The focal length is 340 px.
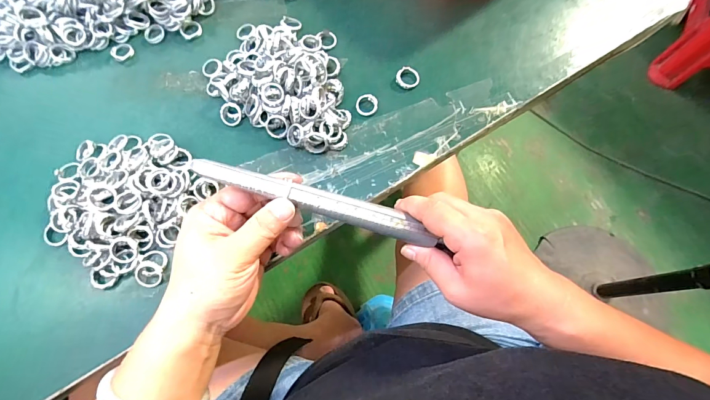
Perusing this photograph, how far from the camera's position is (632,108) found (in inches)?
44.37

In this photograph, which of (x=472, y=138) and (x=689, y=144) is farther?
(x=689, y=144)

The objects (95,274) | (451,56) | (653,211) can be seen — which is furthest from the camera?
(653,211)

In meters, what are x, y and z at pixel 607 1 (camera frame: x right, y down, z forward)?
(0.268, -0.211, 0.364)

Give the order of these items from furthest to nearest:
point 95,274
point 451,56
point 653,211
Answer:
point 653,211 → point 451,56 → point 95,274

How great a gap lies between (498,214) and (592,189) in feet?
3.294

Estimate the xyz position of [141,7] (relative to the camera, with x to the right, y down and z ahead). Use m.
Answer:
(-0.230, -0.208, 0.370)

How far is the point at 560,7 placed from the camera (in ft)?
1.199

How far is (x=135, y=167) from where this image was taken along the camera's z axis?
0.994ft

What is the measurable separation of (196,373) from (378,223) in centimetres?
15.9

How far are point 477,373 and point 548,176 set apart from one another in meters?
1.029

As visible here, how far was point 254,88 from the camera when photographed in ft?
1.075

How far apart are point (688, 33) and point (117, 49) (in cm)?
146.1

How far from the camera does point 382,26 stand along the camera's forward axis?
371mm

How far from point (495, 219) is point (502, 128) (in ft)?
3.144

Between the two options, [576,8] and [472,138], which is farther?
[576,8]

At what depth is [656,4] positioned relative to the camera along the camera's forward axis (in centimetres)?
35.4

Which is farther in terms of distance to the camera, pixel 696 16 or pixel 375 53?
pixel 696 16

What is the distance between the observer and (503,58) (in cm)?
34.7

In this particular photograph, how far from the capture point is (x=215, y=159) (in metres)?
0.326

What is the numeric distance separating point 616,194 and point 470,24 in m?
0.946

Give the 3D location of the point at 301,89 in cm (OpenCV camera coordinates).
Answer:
(-5.0, -10.3, 32.1)

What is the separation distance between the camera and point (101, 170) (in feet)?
1.018
